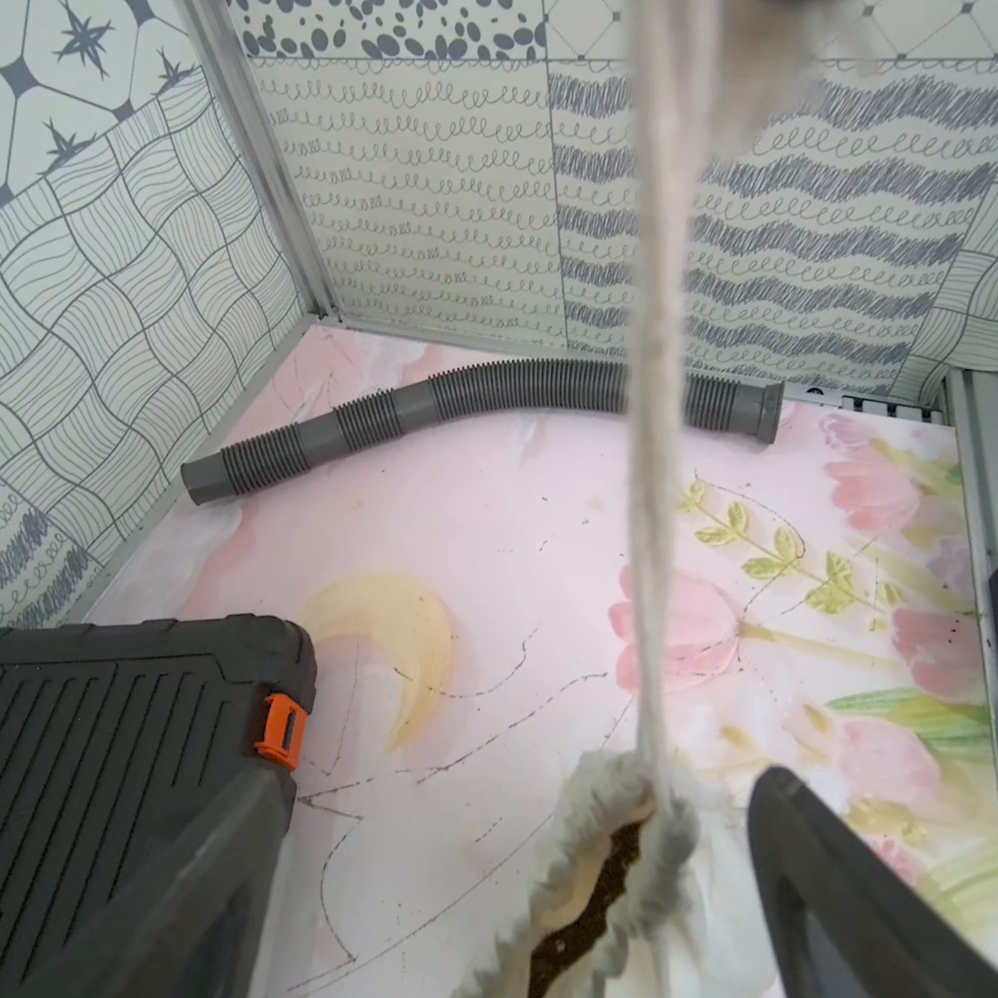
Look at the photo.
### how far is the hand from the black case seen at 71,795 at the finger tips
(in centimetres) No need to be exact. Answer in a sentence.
From the end effector fingertips to the black case seen at 71,795 it is 41 centimetres.

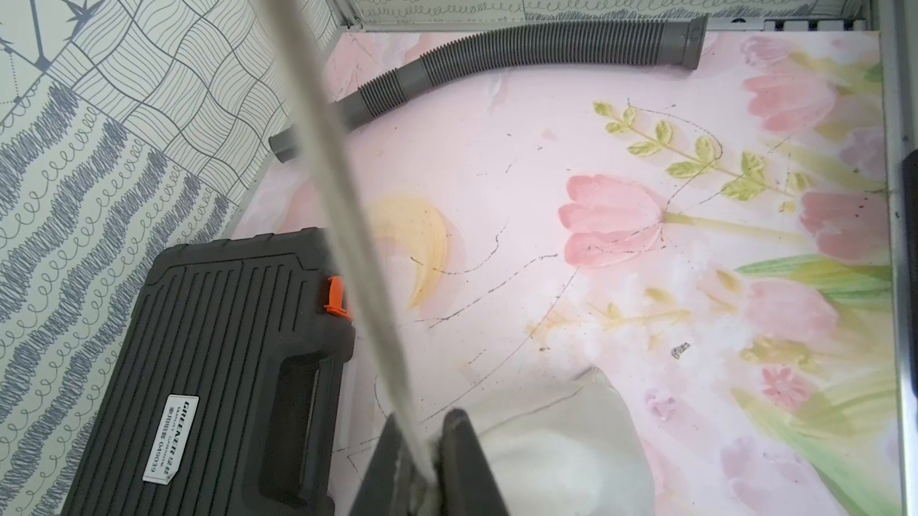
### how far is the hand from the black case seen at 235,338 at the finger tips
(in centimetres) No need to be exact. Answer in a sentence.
From the end effector fingertips to the black case seen at 235,338 it is 37 centimetres.

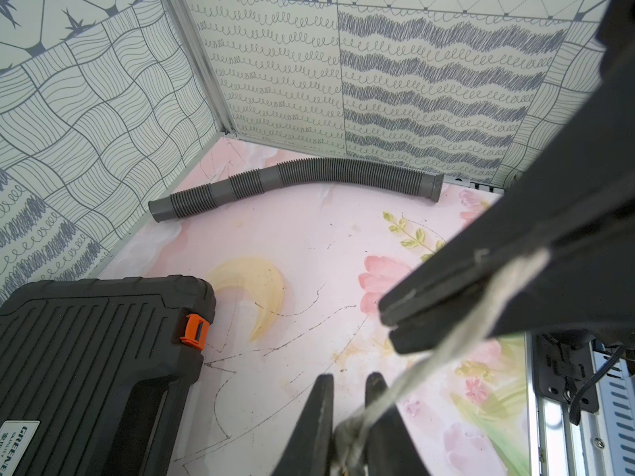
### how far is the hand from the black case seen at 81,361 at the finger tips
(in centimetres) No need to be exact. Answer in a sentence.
From the end effector fingertips to the black case seen at 81,361 it is 41 centimetres.

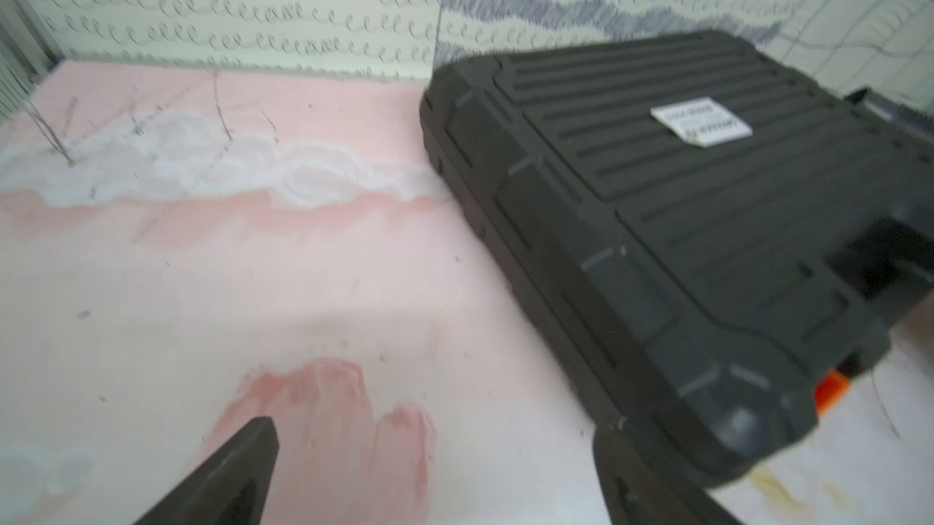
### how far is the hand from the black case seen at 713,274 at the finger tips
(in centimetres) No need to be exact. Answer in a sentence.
From the end effector fingertips to the black case seen at 713,274 it is 15 centimetres.

